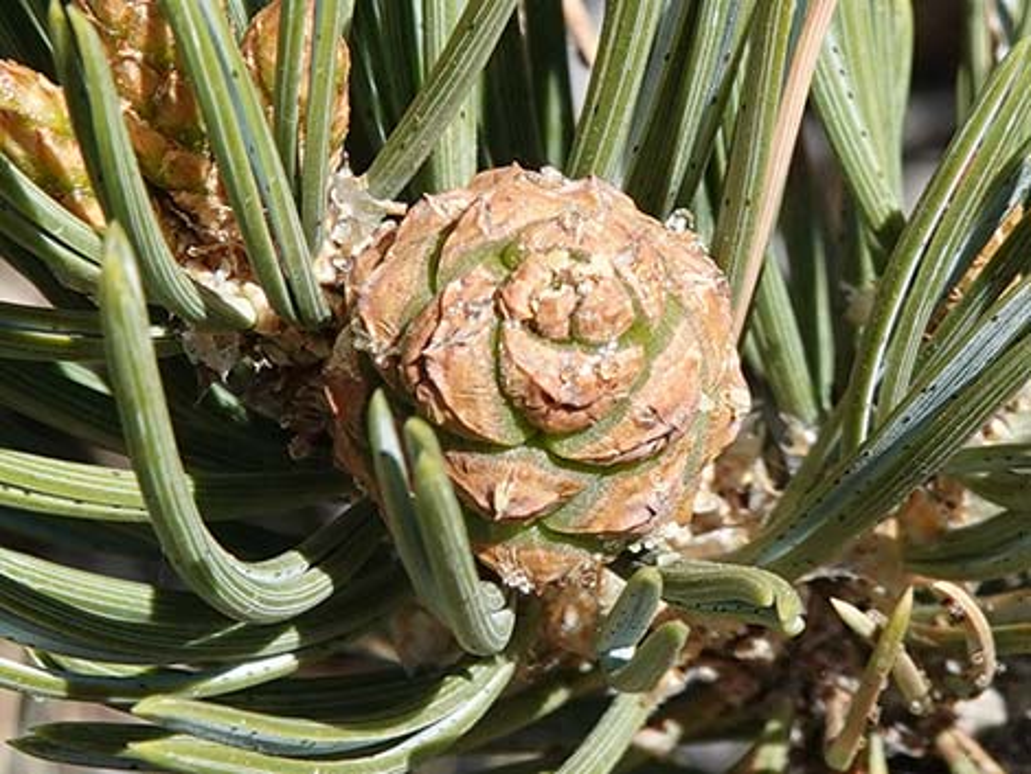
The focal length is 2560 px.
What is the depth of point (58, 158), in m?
0.097
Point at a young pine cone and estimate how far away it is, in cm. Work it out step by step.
Position in the image: (547, 365)
Opposite edges: (402, 224), (687, 501)
Apparent span = sqrt((687 - 402)**2 + (501 - 224)**2) = 397 px
True span ~ 1.5 cm
Depth = focal length * true span / apparent span = 2560 * 1.5 / 397 = 9.7 cm
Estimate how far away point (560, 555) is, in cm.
10.0
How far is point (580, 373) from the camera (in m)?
0.094
